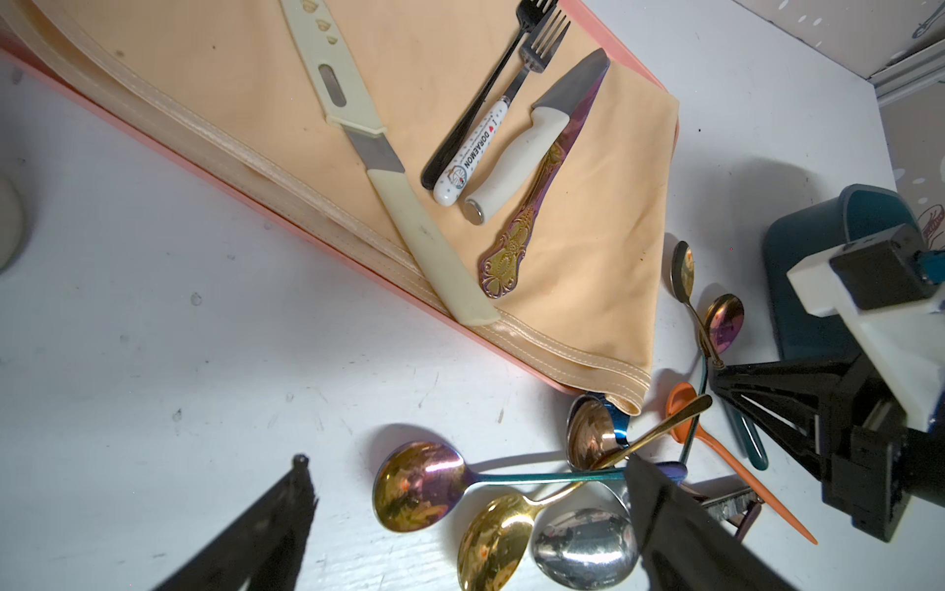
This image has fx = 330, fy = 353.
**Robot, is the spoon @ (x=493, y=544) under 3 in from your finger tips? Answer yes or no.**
no

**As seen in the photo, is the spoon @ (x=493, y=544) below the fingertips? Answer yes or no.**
yes

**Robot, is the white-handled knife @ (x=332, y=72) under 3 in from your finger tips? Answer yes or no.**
no

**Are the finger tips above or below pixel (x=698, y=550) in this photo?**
above

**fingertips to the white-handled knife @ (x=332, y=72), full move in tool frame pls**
3.0 in left, 4.1 in up, 6.1 in forward

